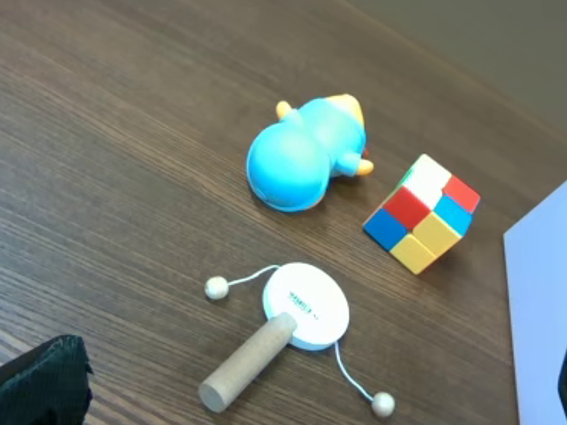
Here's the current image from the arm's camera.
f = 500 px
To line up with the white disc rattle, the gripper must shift left.
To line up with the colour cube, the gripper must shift right.
